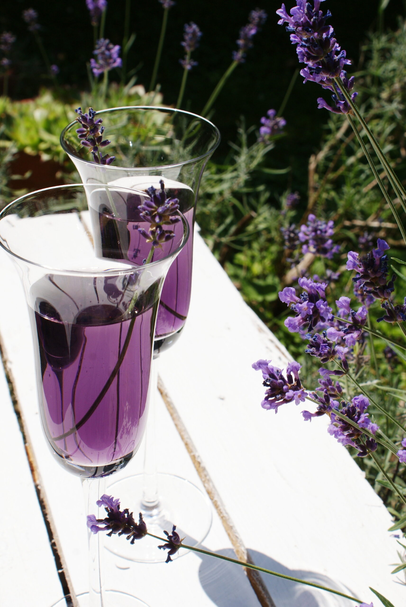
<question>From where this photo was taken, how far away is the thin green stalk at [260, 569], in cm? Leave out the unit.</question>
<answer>30.7</answer>
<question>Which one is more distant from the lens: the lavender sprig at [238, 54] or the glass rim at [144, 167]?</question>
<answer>lavender sprig</answer>
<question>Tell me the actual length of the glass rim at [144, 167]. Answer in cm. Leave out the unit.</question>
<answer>7.1</answer>
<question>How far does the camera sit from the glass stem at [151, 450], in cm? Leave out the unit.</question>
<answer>39.4</answer>
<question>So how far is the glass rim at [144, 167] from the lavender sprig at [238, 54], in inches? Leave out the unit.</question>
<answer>16.2</answer>
